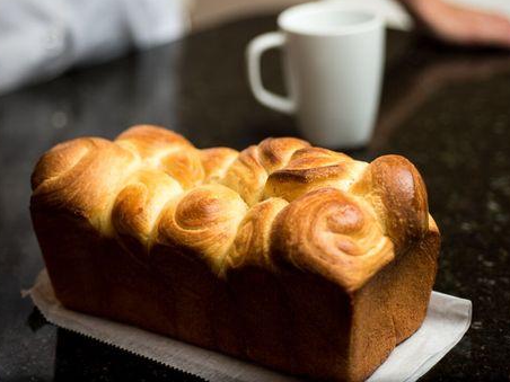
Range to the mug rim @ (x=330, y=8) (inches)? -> 36.8 inches.
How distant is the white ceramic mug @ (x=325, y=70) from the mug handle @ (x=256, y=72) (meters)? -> 0.087 meters.
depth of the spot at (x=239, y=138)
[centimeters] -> 92.2 centimeters.
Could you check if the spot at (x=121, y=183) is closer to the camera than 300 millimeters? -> No.
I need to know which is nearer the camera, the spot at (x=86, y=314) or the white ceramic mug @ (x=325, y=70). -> The spot at (x=86, y=314).
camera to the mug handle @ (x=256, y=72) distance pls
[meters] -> 0.945 meters.
